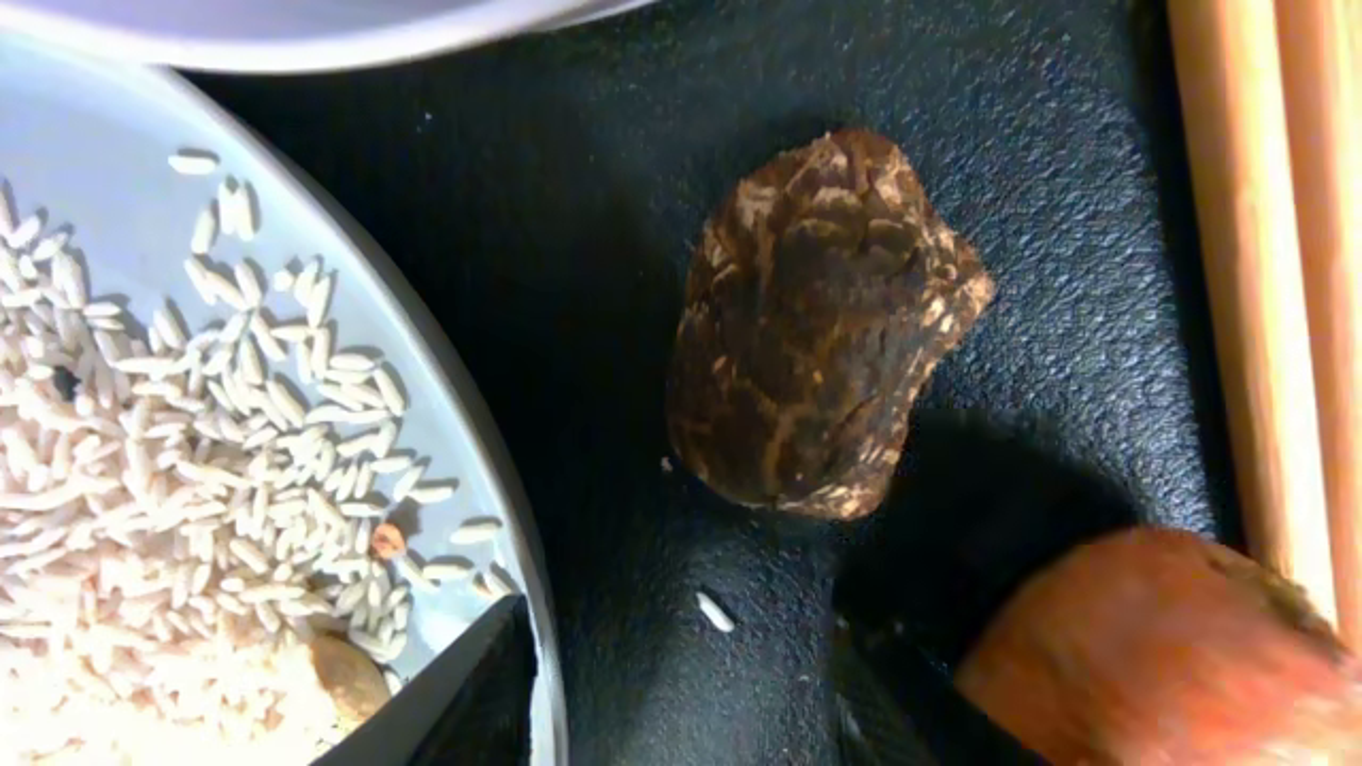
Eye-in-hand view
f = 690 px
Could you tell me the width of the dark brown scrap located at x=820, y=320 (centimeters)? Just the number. 2.9
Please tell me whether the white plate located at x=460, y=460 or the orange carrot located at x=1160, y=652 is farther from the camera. white plate
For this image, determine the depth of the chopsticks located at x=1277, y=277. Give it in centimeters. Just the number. 7.2
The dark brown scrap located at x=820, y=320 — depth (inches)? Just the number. 2.5
